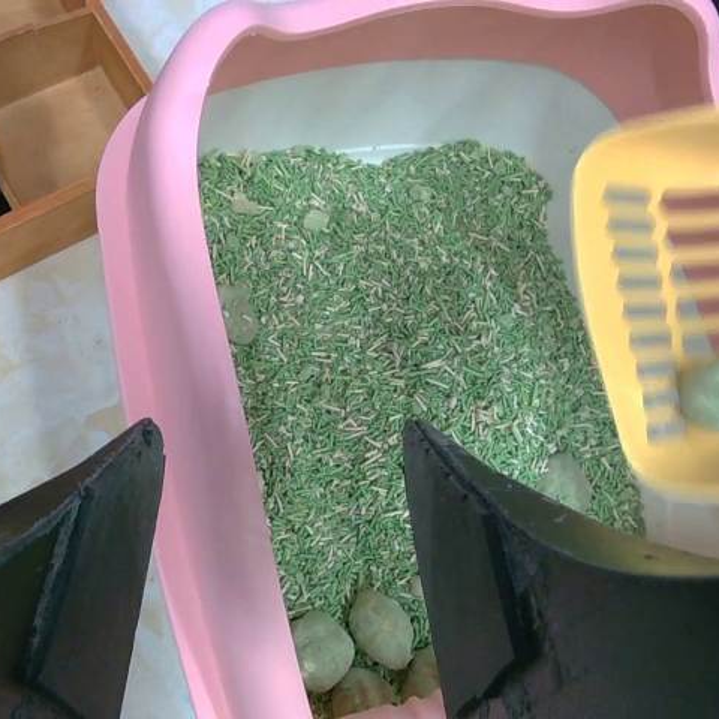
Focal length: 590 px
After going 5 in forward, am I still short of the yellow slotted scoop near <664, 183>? No.
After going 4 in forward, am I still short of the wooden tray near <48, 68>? Yes.
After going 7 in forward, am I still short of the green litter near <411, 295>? No.
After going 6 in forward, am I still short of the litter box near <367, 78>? Yes.
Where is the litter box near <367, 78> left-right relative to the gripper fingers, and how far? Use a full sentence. Measured sideways from the fingers, the position of the litter box near <367, 78> is 4.0 cm right.
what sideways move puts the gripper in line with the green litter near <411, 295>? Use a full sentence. Measured left/right from the fingertips, the green litter near <411, 295> sits 6.6 cm right.
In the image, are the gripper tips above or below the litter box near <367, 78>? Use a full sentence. In the image, the gripper tips are below the litter box near <367, 78>.
